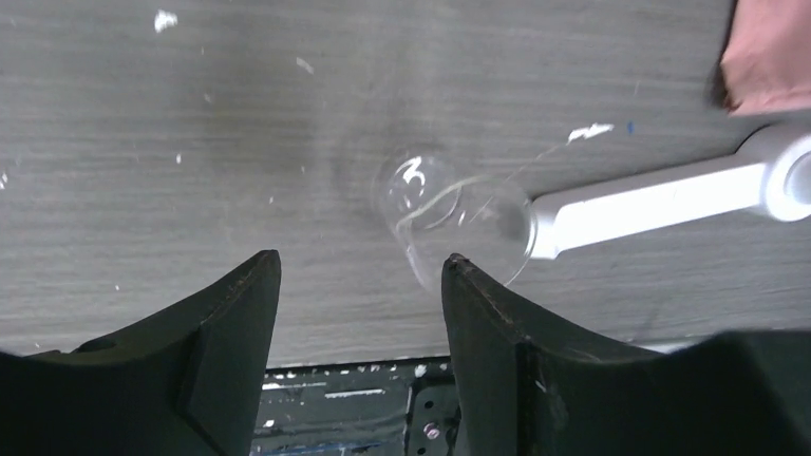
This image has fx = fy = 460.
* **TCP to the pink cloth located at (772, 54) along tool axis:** 0.153 m.
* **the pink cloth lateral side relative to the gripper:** Right.
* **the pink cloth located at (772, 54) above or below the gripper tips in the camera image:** Above.
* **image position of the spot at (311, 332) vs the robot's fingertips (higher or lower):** Lower.
